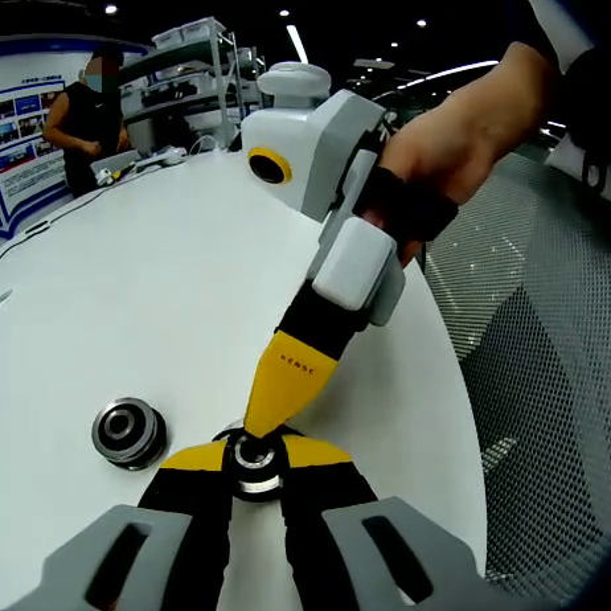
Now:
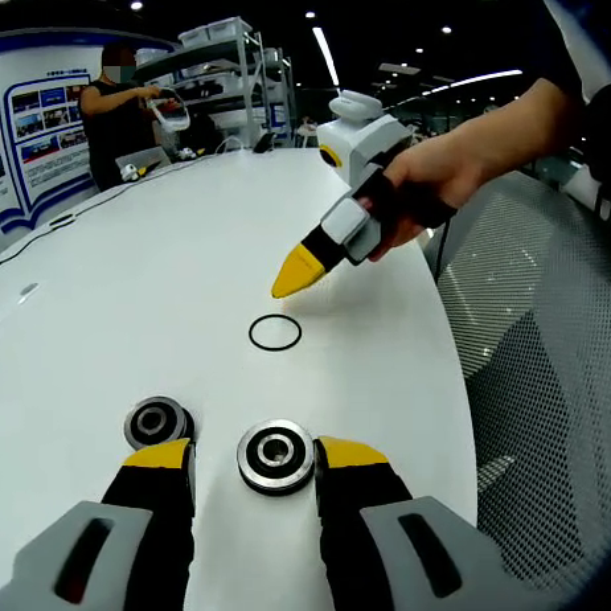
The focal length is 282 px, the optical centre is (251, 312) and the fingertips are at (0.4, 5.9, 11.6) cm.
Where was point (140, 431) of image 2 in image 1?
[108, 436]
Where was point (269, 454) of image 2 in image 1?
[247, 455]
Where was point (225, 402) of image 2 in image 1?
[199, 402]
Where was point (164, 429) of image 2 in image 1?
[132, 432]
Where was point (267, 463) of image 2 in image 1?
[246, 466]
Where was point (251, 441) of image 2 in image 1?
[229, 442]
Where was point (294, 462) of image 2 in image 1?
[273, 463]
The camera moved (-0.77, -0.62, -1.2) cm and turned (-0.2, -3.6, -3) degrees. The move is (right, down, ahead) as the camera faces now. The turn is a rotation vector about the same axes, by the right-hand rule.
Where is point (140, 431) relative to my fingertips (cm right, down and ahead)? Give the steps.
Match in image 1: (108, 436)
Lens distortion: too large to triangulate
Depth ≈ 14.9 cm
Right of the camera ≈ -6.6 cm
Down from the camera ≈ 7.2 cm
Offset = (right, down, depth) - fingertips = (-6.6, 7.2, 14.9) - (0.4, 5.9, 11.6) = (-7.0, 1.3, 3.3) cm
If I closed now, would that point be between the fingertips? no
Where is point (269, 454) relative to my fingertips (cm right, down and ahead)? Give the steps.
Match in image 1: (247, 455)
Lens distortion: too large to triangulate
Depth ≈ 13.5 cm
Right of the camera ≈ 0.9 cm
Down from the camera ≈ 7.5 cm
Offset = (right, down, depth) - fingertips = (0.9, 7.5, 13.5) - (0.4, 5.9, 11.6) = (0.5, 1.6, 1.9) cm
If I closed now, would that point be between the fingertips? no
